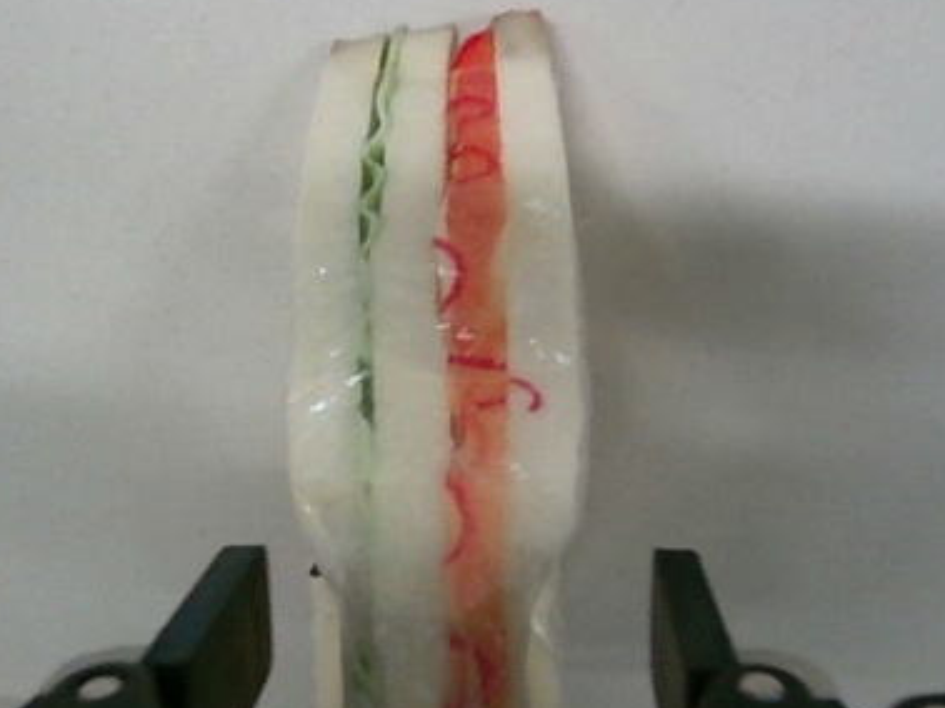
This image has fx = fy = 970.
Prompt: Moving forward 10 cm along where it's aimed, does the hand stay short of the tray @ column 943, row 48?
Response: no

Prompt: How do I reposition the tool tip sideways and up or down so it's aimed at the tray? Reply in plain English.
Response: Move 10.0 cm right and 9.3 cm up.

